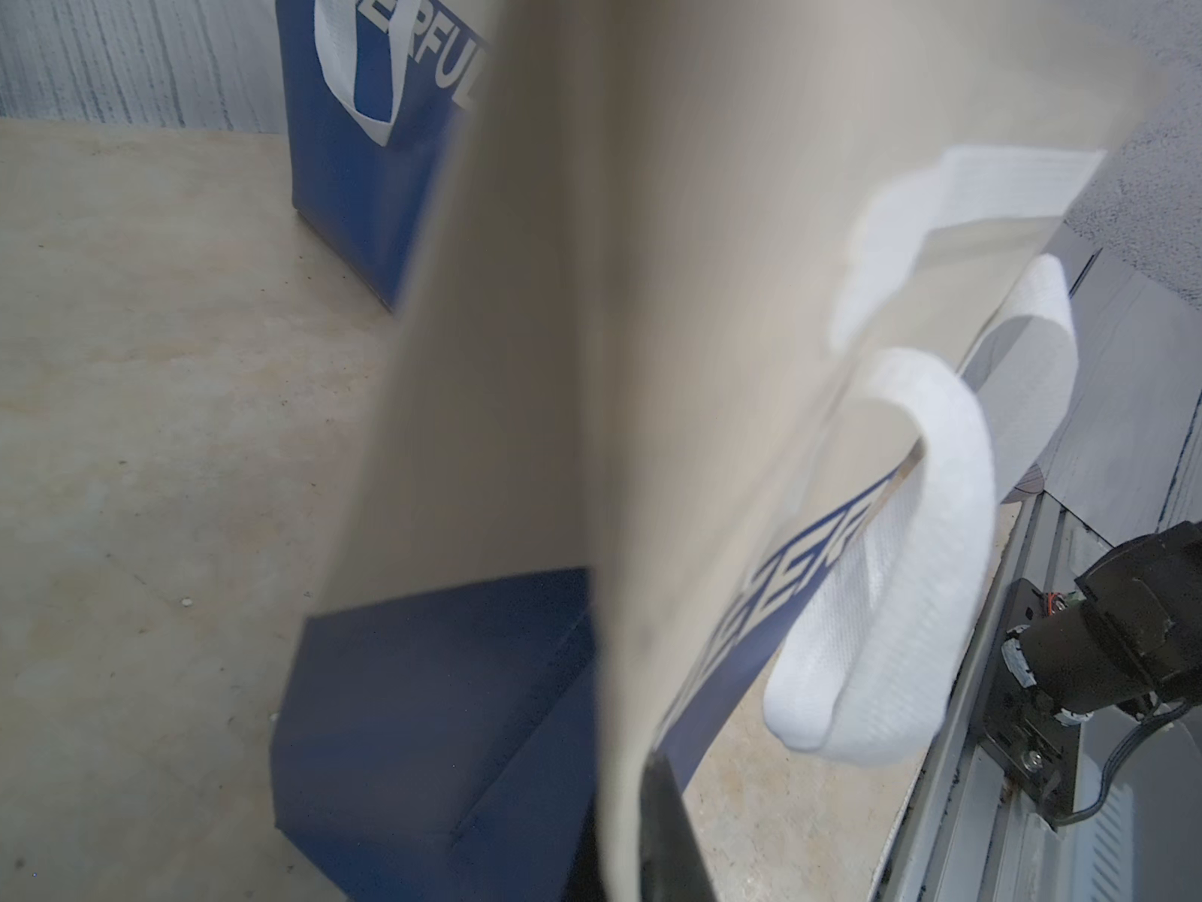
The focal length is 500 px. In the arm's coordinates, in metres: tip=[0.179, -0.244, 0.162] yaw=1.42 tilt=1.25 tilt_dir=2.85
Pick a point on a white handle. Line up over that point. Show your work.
White handle: pixel (340, 77)
Going straight down, the gripper lands at: (482, 877)
Offset right in the image ≈ -0.156 m
Offset up in the image ≈ 0.311 m
Image right, in the arm's axes = (cos(yaw), sin(yaw)) = (cos(1.42), sin(1.42)) = (0.150, 0.989)
Image up, in the arm's axes = (-sin(yaw), cos(yaw)) = (-0.989, 0.150)
Move = offset right × image right + offset up × image up = -0.156 × (0.150, 0.989) + 0.311 × (-0.989, 0.150) = (-0.331, -0.108) m
Target = tip + move = (0.179, -0.244) + (-0.331, -0.108) = (-0.152, -0.352) m
Distance to move = √((-0.331)² + (-0.108)²) = 0.348 m
Lined up before the move (within 0.02 m)? 0.348 ≥ 0.02, so no
